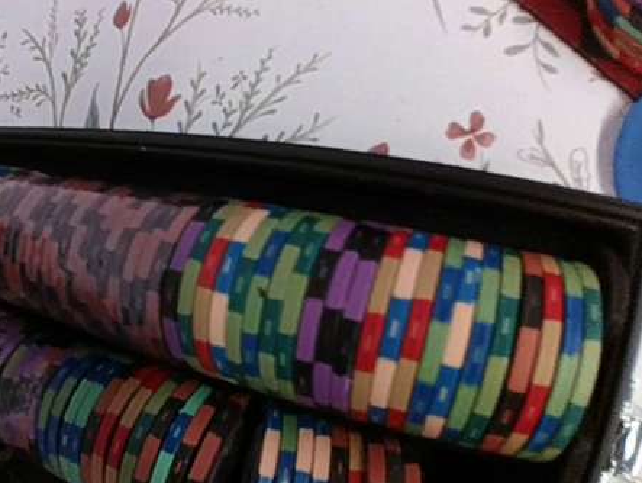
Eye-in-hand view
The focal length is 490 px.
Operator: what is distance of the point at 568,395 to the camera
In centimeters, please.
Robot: Roughly 7.1 centimeters.
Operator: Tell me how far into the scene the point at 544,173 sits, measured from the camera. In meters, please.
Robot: Roughly 0.116 meters.
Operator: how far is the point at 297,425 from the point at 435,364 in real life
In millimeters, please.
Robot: Roughly 31 millimeters.
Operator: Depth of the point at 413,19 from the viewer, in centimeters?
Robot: Roughly 12.8 centimeters.
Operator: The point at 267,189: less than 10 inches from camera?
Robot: Yes.
